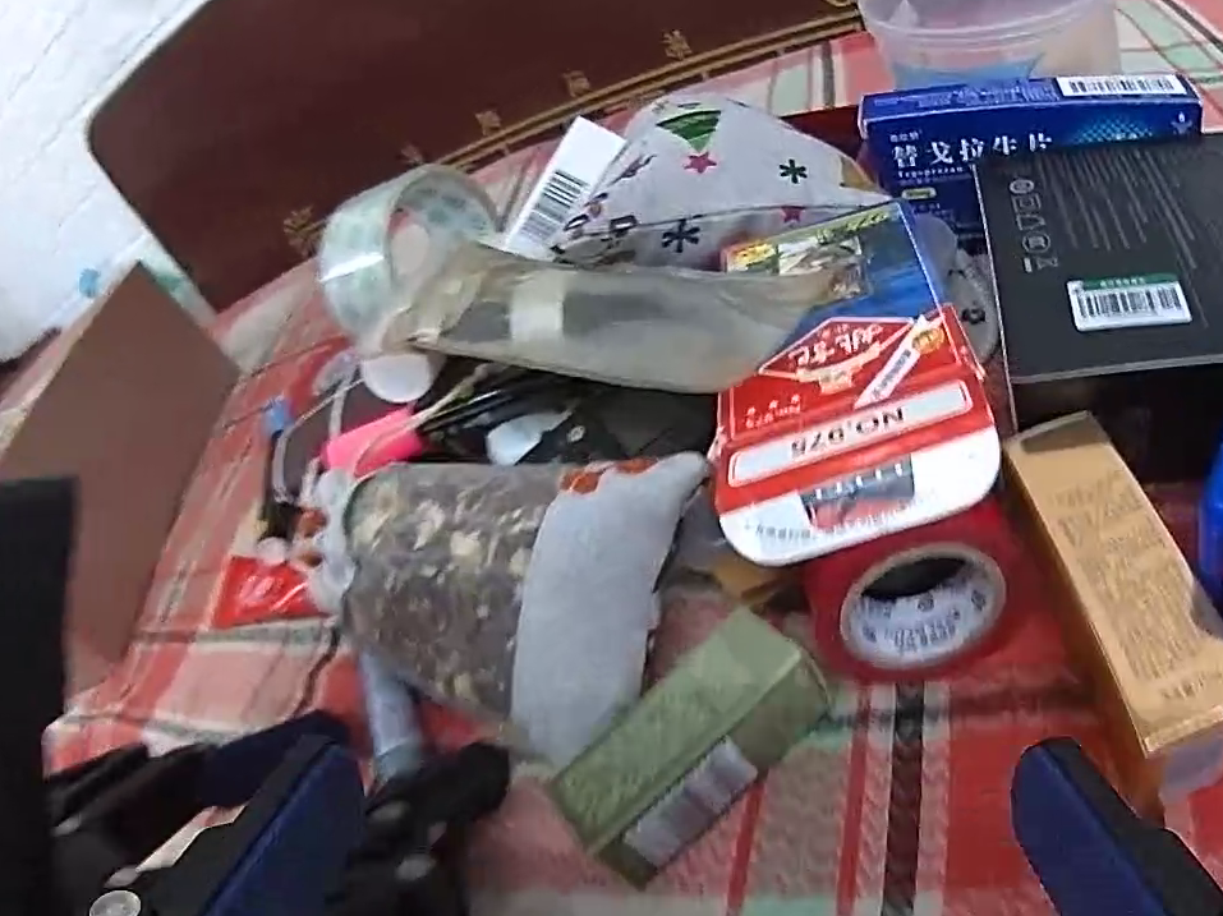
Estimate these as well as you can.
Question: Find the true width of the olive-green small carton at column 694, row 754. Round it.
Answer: 3 cm.

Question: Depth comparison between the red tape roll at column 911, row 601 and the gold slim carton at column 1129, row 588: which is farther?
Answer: The red tape roll.

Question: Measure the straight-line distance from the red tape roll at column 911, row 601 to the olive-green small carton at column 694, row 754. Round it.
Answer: 6 cm.

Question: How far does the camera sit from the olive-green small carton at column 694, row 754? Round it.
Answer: 15 cm.

